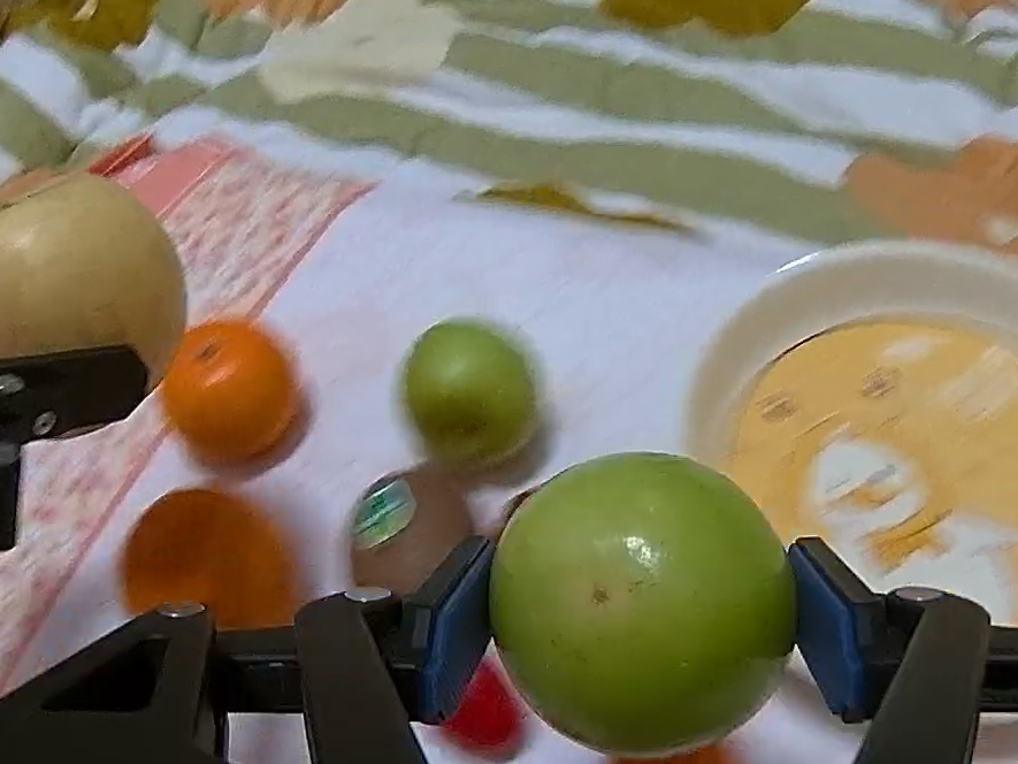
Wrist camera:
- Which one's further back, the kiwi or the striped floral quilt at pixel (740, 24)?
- the striped floral quilt
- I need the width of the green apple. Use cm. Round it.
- approximately 4 cm
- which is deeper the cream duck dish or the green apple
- the cream duck dish
